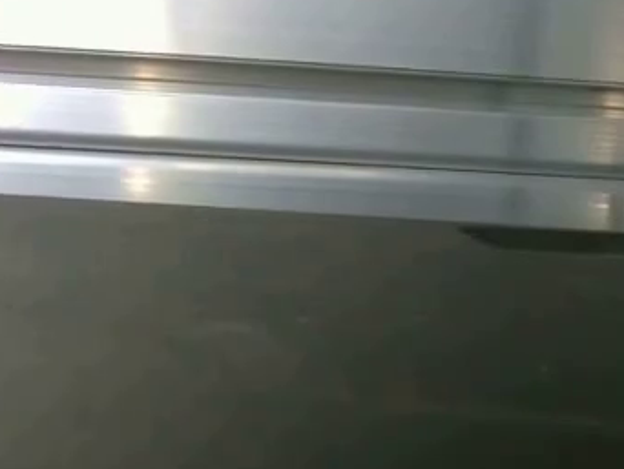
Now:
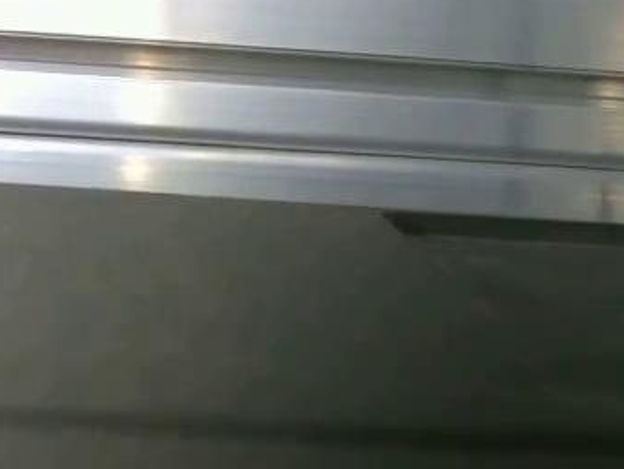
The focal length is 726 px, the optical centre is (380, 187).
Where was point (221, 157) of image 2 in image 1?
[256, 171]
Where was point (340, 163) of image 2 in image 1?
[373, 176]
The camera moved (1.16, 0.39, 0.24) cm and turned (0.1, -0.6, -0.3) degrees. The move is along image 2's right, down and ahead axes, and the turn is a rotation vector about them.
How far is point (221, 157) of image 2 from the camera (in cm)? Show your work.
Match in image 1: (256, 171)
Lens distortion: small
Corrected for the turn = (256, 171) rotated by (-0.1, 0.6, 0.3) degrees = (264, 172)
Parallax in x = 264 − 221 = 43 px
Pixels from centre = 264 − 380 = -116 px
Depth = (focal length × move right − pixels from centre × move ahead) / parallax = (726 × 1.16 − (-116) × 0.24) / 43 = (842.16 − (-27.84)) / 43 = 870 / 43 = 20.2 cm
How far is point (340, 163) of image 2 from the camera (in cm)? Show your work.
Match in image 1: (373, 176)
Lens distortion: small
Corrected for the turn = (373, 176) rotated by (-0.1, 0.6, 0.3) degrees = (381, 177)
Parallax in x = 381 − 340 = 41 px
Pixels from centre = 381 − 380 = 1 px
Depth = (focal length × move right − pixels from centre × move ahead) / parallax = (726 × 1.16 − 1 × 0.24) / 41 = (842.16 − 0.24) / 41 = 841.92 / 41 = 20.5 cm
